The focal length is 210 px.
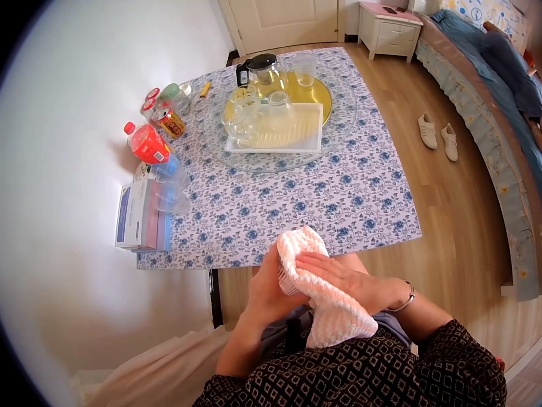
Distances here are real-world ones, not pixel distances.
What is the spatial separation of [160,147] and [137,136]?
0.093 metres

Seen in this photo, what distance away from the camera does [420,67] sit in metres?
1.299

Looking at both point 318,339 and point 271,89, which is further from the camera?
point 271,89

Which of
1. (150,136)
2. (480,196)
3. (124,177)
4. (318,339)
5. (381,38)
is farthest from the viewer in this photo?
(381,38)

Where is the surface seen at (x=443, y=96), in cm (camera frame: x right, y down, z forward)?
(140.0, -91.5, 110.6)

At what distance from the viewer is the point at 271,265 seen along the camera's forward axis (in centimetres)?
28.5

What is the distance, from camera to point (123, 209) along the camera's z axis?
50.3 centimetres

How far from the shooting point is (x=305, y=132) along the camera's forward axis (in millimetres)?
517

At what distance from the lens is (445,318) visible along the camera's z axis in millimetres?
208

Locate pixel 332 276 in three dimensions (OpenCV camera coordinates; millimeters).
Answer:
(79, 96, 253)

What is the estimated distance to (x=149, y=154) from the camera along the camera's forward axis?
1.580 ft

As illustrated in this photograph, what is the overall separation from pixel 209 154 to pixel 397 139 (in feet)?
3.892

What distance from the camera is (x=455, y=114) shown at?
39.64 inches

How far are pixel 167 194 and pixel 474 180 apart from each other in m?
1.722

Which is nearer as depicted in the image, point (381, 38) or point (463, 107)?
point (463, 107)

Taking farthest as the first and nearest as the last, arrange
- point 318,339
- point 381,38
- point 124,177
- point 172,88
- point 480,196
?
point 381,38 → point 480,196 → point 172,88 → point 124,177 → point 318,339

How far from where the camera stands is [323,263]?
27.9 centimetres

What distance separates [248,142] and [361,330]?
1.587 ft

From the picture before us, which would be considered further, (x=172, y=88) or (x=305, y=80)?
(x=172, y=88)

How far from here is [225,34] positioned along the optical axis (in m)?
1.549

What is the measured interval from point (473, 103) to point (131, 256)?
81.44 inches

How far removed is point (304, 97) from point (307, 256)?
0.534 meters

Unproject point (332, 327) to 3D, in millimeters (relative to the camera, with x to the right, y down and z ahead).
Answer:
(74, 160, 225)
